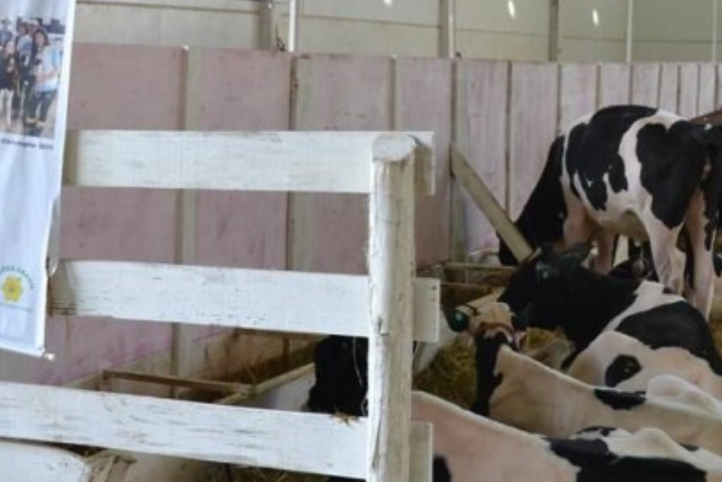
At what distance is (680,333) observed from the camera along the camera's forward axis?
6.37 meters

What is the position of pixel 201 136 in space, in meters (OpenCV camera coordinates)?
(-0.44, -0.29, 3.67)

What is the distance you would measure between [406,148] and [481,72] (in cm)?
657

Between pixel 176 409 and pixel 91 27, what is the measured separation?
28.4 feet

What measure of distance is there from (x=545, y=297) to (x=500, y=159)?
3405 millimetres

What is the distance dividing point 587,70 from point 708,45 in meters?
19.2

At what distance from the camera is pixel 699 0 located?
101 feet

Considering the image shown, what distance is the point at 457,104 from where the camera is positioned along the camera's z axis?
31.0ft

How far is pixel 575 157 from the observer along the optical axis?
30.2 ft

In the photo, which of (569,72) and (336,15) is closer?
(569,72)

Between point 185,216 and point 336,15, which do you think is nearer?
point 185,216

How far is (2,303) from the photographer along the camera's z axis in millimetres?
3807

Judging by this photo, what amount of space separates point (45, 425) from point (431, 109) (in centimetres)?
549

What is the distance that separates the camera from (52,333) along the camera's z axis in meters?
5.01

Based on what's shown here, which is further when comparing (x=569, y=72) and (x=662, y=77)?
(x=662, y=77)

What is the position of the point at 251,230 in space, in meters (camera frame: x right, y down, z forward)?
(-0.55, -0.05, 6.68)

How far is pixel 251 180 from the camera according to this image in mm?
3622

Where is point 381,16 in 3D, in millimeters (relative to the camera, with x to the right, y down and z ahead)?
(286, -3119, 18519)

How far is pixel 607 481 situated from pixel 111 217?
2244mm

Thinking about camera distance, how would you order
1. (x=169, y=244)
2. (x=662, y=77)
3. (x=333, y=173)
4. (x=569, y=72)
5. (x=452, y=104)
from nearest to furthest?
(x=333, y=173) → (x=169, y=244) → (x=452, y=104) → (x=569, y=72) → (x=662, y=77)

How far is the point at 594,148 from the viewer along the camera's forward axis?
9.09 m

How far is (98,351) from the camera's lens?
5349mm

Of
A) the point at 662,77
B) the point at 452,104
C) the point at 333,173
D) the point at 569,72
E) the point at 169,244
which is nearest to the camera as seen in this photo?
the point at 333,173
